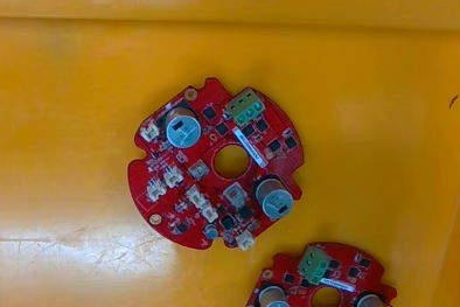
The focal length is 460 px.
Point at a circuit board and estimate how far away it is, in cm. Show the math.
Pixel: (180, 186)
Opposite edges: (150, 223), (281, 111)
Size in pixels = √((281 − 150)² + (223 − 111)²) = 172 px
Real size ≈ 9.0 cm
Distance from the camera = focal length × real size / size in pixels = 460 × 9.0 / 172 = 24.1 cm
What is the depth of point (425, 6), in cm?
15.9
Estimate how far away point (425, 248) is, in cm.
27.7
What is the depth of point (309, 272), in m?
0.261
